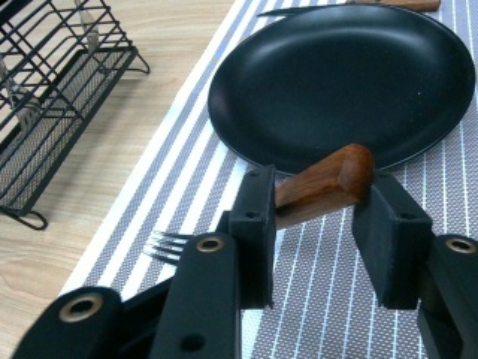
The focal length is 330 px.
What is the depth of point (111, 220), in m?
0.260
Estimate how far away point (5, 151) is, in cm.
33.8
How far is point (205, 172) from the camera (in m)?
0.269
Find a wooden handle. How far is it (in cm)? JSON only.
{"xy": [329, 187], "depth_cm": 9.4}
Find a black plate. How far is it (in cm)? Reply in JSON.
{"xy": [353, 74], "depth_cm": 29.0}
